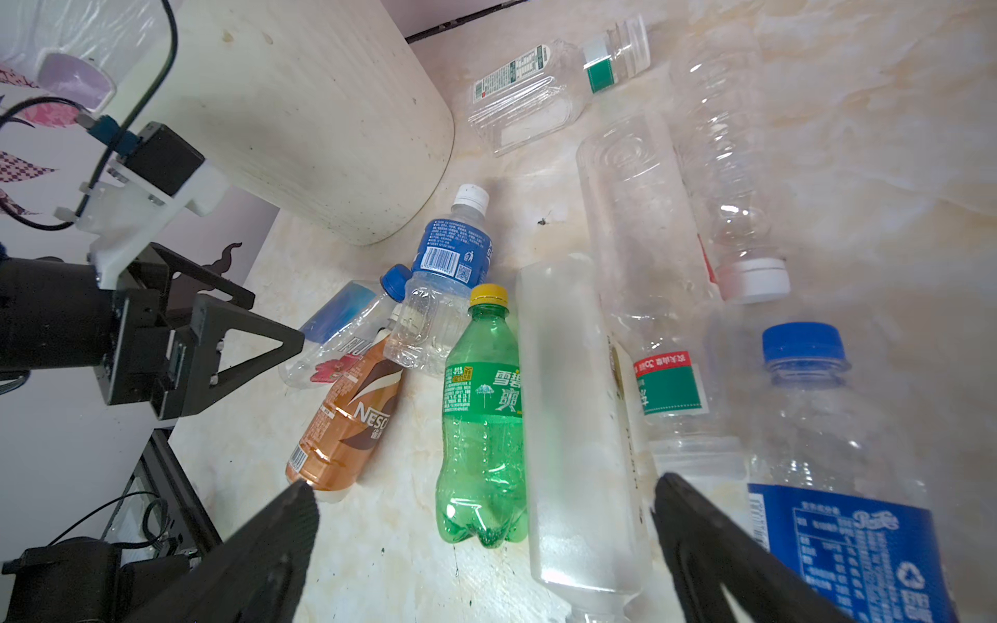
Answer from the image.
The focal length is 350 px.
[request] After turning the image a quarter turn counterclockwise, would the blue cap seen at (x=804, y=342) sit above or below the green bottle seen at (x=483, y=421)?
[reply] above
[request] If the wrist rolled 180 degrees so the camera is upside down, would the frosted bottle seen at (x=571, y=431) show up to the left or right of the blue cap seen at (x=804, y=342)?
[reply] right
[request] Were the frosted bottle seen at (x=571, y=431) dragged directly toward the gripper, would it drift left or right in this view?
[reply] left
